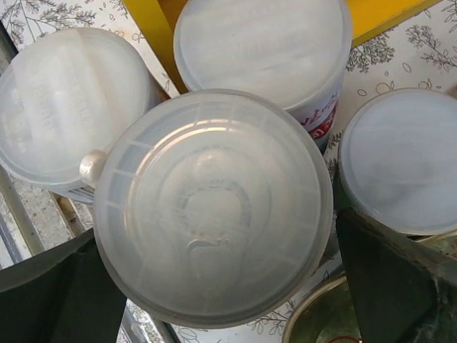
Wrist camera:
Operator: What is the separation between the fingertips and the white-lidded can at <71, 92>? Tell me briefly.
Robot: 7.8 cm away.
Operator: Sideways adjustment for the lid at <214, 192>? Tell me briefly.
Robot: 0.6 cm to the left.
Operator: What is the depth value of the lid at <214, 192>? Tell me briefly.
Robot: Close to 10.1 cm.
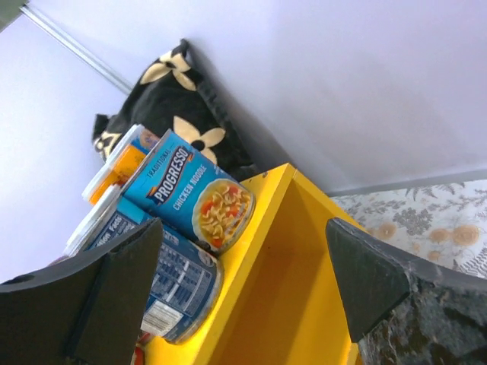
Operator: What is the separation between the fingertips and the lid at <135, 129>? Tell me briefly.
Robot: 25.2 cm away.
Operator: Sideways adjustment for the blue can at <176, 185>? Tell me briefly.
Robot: 6.1 cm to the left.
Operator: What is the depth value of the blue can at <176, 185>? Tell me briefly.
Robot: Close to 26.4 cm.
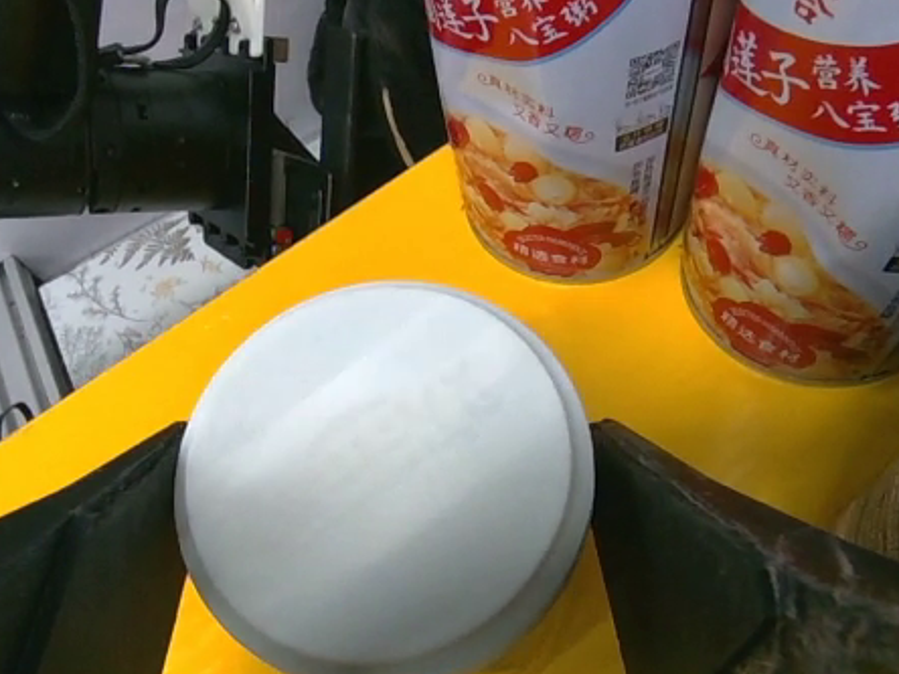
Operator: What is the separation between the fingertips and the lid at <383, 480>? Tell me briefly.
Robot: 3.0 cm away.
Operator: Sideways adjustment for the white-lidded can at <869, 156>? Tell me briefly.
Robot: 7.7 cm to the right.
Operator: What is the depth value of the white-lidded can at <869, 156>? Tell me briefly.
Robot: Close to 12.7 cm.
